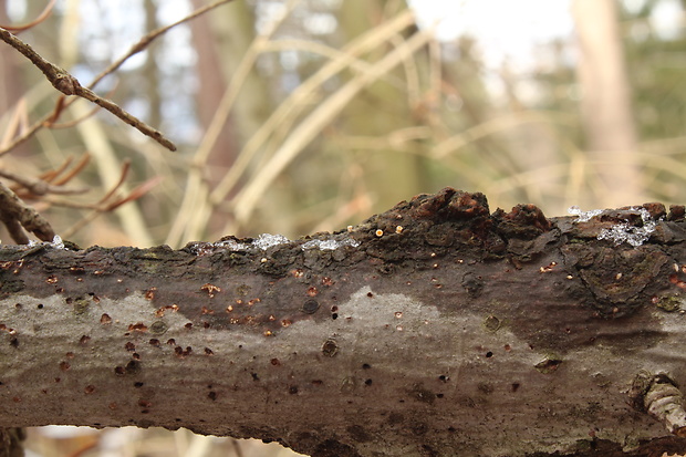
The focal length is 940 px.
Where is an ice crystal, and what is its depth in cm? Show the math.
Pixel: (631, 230)
Edges: (599, 239), (656, 222)
Size in pixels = sqrt((656 - 599)**2 + (239 - 222)**2) = 59 px
Physical size ~ 1.6 cm
Depth = focal length * physical size / size in pixels = 940 * 1.6 / 59 = 25.5 cm
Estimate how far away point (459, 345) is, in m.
0.245
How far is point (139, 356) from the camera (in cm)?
24.7
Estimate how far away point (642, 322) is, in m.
0.243
